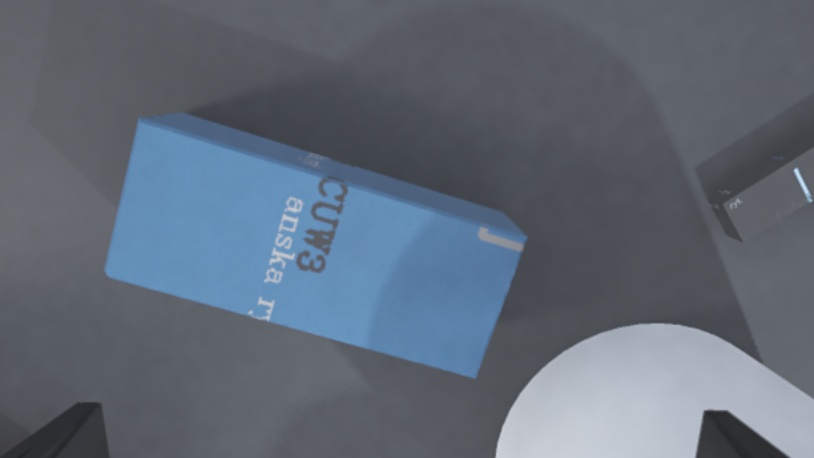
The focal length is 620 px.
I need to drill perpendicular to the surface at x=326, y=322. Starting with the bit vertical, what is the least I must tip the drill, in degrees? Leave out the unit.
0
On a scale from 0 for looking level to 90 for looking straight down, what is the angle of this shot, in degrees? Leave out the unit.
77
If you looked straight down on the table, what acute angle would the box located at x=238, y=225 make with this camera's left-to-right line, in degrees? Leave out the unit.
18
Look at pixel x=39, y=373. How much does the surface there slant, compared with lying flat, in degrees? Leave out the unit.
0
